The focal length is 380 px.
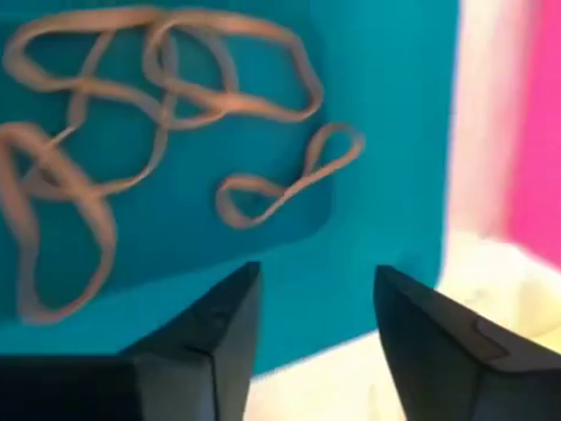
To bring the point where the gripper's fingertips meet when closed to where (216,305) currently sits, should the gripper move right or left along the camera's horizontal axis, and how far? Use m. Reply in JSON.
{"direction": "left", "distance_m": 0.025}

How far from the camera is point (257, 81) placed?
0.16 m

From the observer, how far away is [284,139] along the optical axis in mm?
171

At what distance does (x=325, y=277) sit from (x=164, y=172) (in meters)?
0.08

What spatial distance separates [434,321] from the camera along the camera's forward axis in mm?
72

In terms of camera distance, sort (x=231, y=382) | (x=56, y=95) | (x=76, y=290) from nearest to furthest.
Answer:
(x=231, y=382) → (x=56, y=95) → (x=76, y=290)

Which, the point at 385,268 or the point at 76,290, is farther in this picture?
the point at 76,290

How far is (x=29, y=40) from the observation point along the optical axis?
12.2 cm

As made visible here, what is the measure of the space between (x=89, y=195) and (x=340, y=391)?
196mm

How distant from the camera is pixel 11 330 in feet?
0.48

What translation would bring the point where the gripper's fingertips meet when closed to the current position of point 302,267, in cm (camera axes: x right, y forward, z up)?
(-0.2, 6.3, -0.7)

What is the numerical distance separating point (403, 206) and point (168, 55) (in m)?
0.11

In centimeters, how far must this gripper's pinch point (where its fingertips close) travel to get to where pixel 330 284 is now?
5.2

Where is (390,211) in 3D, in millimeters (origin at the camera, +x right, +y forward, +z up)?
(47, 159, 0)

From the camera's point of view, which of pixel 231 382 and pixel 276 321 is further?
pixel 276 321

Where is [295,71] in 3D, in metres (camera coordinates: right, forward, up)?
(0.006, 0.163, 0.059)

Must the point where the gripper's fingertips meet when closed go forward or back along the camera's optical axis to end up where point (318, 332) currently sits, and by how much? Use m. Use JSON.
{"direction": "forward", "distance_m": 0.028}

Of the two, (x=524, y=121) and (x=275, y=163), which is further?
(x=524, y=121)

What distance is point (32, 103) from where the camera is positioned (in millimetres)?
129

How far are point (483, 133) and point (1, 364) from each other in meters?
0.25

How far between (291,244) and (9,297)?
0.388 ft

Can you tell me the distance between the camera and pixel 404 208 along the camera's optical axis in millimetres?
151

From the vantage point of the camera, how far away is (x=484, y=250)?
26.4 cm

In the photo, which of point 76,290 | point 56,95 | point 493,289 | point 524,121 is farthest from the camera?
point 493,289

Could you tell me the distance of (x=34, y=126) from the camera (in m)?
0.13

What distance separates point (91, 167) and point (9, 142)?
0.085ft

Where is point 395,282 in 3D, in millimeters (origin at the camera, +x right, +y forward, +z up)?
(28, 91, -17)
